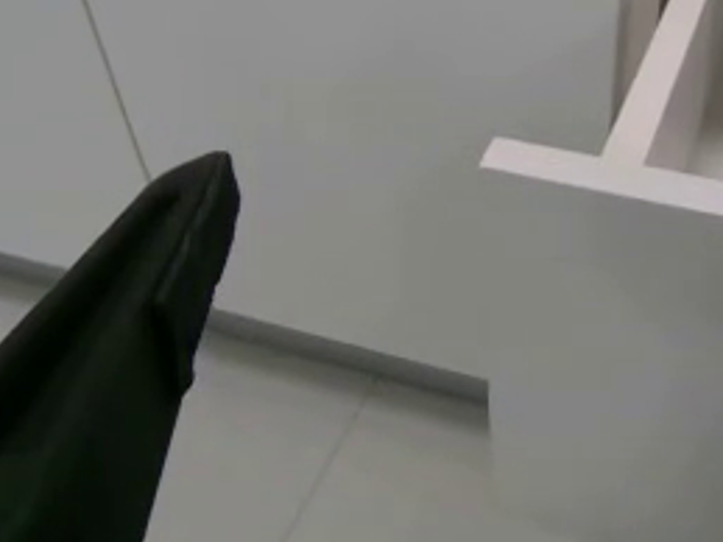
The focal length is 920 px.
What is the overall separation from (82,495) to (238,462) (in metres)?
0.73

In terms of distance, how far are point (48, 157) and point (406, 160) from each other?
0.32 m

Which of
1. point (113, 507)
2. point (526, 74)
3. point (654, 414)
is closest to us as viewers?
point (113, 507)

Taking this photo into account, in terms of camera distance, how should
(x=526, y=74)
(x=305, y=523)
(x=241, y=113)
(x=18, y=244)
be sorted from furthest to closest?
1. (x=18, y=244)
2. (x=305, y=523)
3. (x=241, y=113)
4. (x=526, y=74)

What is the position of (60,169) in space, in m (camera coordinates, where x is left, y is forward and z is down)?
(0.235, 0.776, -0.082)

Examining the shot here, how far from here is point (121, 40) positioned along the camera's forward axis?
0.65 m

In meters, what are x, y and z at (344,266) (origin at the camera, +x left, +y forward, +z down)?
(0.011, 0.707, -0.004)

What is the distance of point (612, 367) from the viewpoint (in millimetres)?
333

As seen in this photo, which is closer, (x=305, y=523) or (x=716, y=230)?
(x=716, y=230)

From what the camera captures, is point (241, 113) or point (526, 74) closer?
point (526, 74)

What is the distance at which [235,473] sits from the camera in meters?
0.80

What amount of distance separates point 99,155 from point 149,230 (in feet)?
2.15

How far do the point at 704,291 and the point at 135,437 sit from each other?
234 mm

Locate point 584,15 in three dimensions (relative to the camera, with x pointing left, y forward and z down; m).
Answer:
(-0.123, 0.489, -0.142)

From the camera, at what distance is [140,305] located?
104mm

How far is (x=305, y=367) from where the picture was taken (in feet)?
2.81

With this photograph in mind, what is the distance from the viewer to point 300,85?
0.61 metres

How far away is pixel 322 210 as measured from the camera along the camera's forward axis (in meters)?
0.68

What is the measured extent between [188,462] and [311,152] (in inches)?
12.50

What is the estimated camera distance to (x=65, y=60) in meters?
0.69

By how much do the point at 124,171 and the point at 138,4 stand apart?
0.16 metres

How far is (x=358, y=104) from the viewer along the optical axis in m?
0.60

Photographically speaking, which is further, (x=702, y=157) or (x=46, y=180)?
(x=46, y=180)
